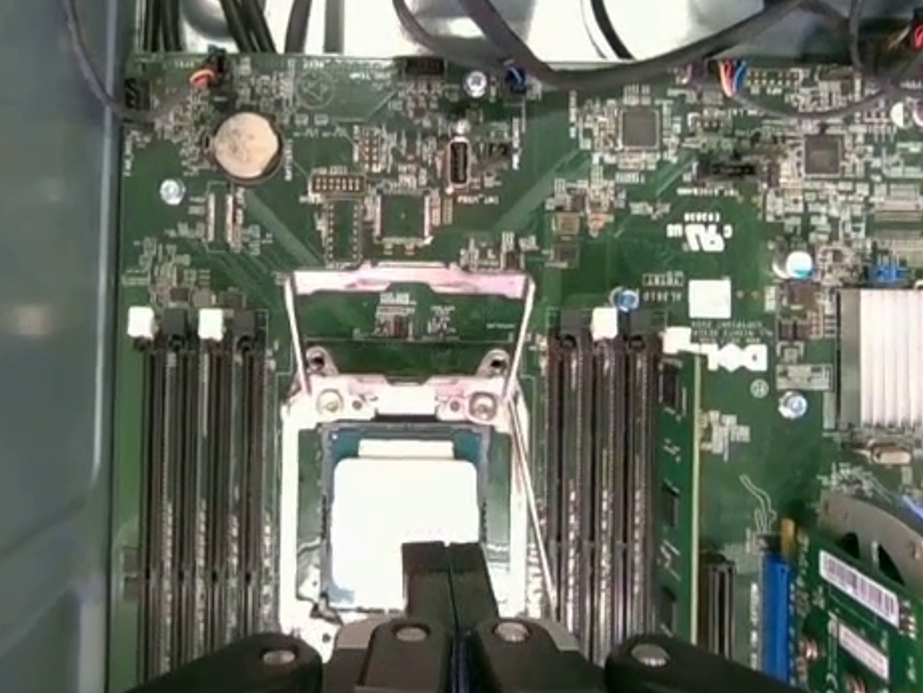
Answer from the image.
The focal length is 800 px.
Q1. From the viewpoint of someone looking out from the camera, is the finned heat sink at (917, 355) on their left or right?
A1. right

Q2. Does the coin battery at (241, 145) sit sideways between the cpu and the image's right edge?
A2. no

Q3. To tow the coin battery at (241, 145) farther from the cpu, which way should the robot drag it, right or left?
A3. left

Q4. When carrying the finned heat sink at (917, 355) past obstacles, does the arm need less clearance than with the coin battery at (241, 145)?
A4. no

